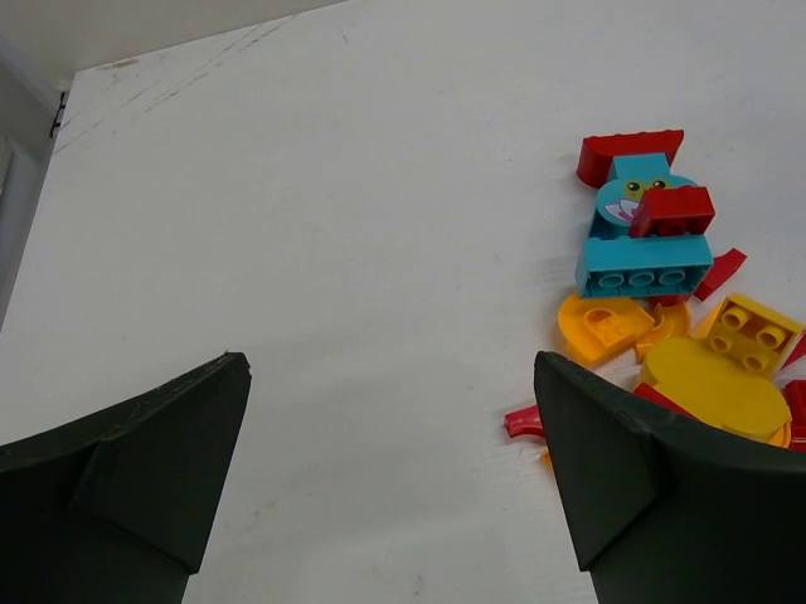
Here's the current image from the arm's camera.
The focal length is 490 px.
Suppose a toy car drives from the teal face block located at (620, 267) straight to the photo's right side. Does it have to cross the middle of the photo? No
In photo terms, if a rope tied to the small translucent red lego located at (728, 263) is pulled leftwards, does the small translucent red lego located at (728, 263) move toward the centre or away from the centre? Toward the centre
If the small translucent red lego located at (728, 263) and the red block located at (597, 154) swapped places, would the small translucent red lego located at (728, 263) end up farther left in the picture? Yes
